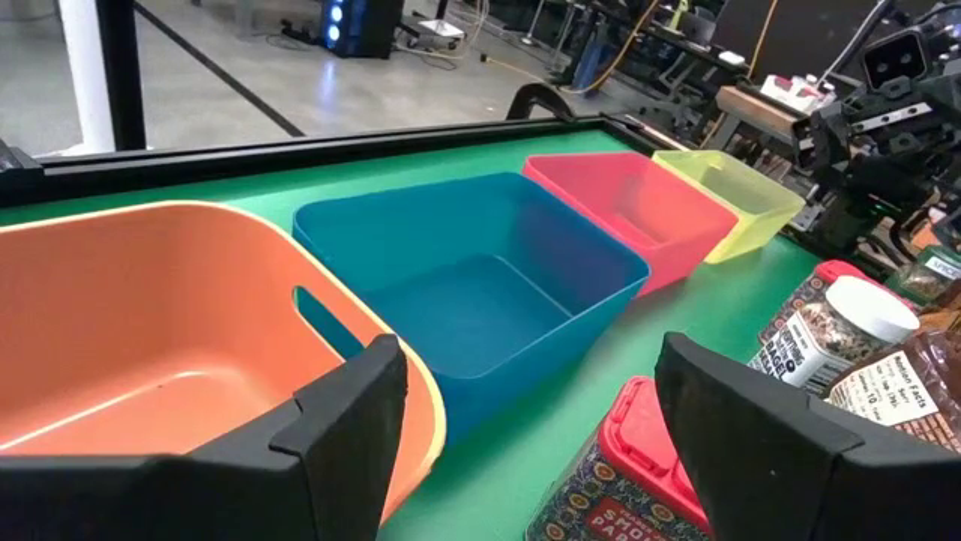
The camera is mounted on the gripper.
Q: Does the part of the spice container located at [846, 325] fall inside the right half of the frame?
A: Yes
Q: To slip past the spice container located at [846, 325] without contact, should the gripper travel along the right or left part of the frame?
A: Left
